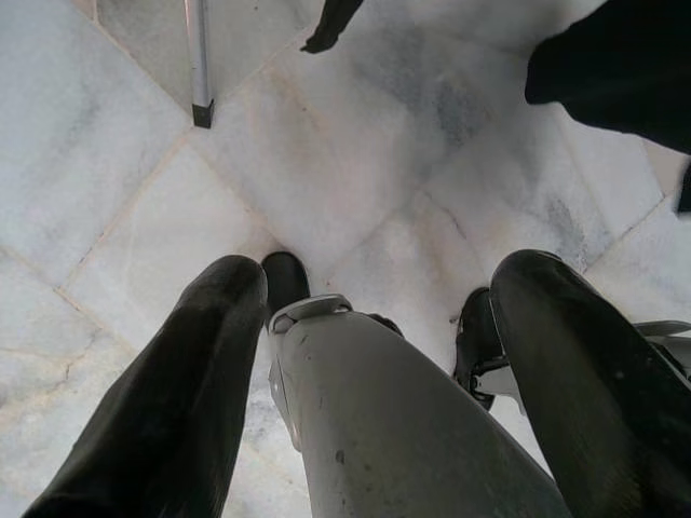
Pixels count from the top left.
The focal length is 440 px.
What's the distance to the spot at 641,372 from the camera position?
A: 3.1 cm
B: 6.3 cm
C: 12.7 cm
B
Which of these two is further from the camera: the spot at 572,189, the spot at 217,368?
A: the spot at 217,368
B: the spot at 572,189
B
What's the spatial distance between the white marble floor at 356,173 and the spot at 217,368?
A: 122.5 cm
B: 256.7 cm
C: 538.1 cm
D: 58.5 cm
D
